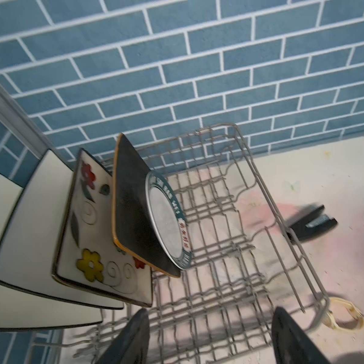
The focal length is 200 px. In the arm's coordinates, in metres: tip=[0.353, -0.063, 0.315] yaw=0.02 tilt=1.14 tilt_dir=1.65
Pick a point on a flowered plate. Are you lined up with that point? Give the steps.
Flowered plate: at (90, 227)
Spot straight below the gripper: (231, 350)
Error right in the image ≈ -0.194 m
Error up in the image ≈ 0.131 m
Image right, in the arm's axes = (cos(yaw), sin(yaw)) = (cos(0.02), sin(0.02)) = (1.000, 0.020)
Image up, in the arm's axes = (-sin(yaw), cos(yaw)) = (-0.020, 1.000)
Move = error right × image right + error up × image up = -0.194 × (1.000, 0.020) + 0.131 × (-0.020, 1.000) = (-0.197, 0.127) m
Goal = tip + move = (0.353, -0.063) + (-0.197, 0.127) = (0.156, 0.064) m
Distance to move = √((-0.197)² + 0.127²) = 0.234 m
Lined up (within 0.02 m)? 0.234 ≥ 0.02, so no
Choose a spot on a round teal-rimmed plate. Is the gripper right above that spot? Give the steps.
Round teal-rimmed plate: at (167, 224)
Spot straight below the gripper: (231, 350)
Error right in the image ≈ -0.107 m
Error up in the image ≈ 0.177 m
Image right, in the arm's axes = (cos(yaw), sin(yaw)) = (cos(0.02), sin(0.02)) = (1.000, 0.020)
Image up, in the arm's axes = (-sin(yaw), cos(yaw)) = (-0.020, 1.000)
Move = error right × image right + error up × image up = -0.107 × (1.000, 0.020) + 0.177 × (-0.020, 1.000) = (-0.111, 0.175) m
Goal = tip + move = (0.353, -0.063) + (-0.111, 0.175) = (0.242, 0.112) m
Distance to move = √((-0.111)² + 0.175²) = 0.207 m
Lined up (within 0.02 m)? 0.207 ≥ 0.02, so no
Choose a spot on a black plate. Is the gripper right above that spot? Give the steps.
Black plate: at (130, 214)
Spot straight below the gripper: (231, 350)
Error right in the image ≈ -0.137 m
Error up in the image ≈ 0.148 m
Image right, in the arm's axes = (cos(yaw), sin(yaw)) = (cos(0.02), sin(0.02)) = (1.000, 0.020)
Image up, in the arm's axes = (-sin(yaw), cos(yaw)) = (-0.020, 1.000)
Move = error right × image right + error up × image up = -0.137 × (1.000, 0.020) + 0.148 × (-0.020, 1.000) = (-0.140, 0.145) m
Goal = tip + move = (0.353, -0.063) + (-0.140, 0.145) = (0.213, 0.082) m
Distance to move = √((-0.140)² + 0.145²) = 0.202 m
Lined up (within 0.02 m)? 0.202 ≥ 0.02, so no
